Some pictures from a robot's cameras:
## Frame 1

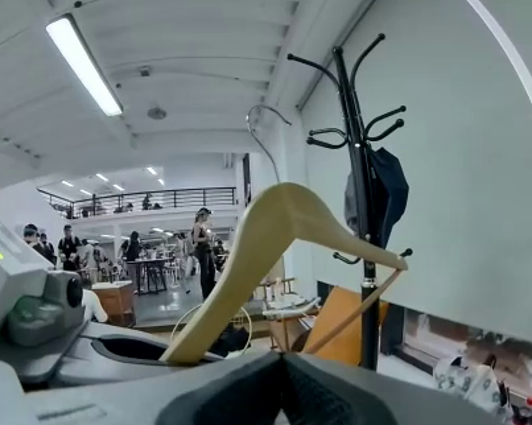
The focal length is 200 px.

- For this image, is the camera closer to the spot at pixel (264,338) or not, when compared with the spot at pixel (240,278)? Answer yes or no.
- no
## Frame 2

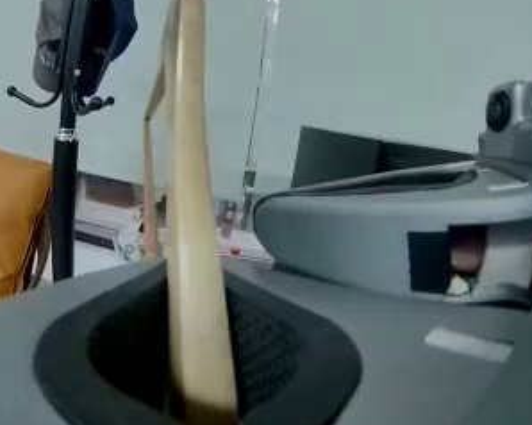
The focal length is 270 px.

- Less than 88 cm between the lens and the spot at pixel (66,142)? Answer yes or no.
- yes
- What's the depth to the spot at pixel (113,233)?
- 110 cm
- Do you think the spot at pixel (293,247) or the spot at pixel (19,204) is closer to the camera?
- the spot at pixel (293,247)
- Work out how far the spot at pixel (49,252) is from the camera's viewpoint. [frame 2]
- 68 cm
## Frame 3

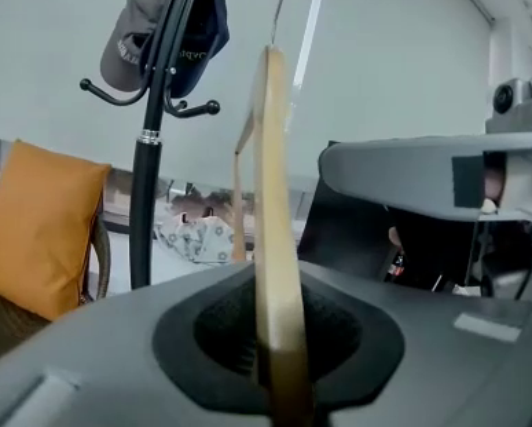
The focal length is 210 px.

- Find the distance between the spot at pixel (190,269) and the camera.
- 89 cm
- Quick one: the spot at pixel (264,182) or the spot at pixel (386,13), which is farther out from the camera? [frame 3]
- the spot at pixel (386,13)
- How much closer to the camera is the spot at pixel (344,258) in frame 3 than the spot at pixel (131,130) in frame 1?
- 213 cm
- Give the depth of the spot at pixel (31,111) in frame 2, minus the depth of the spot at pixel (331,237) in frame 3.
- 10 cm
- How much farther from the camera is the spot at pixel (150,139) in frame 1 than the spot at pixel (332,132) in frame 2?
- 242 cm
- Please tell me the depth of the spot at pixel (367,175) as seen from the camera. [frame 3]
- 9 cm
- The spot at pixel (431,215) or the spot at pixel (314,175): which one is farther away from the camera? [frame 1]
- the spot at pixel (314,175)
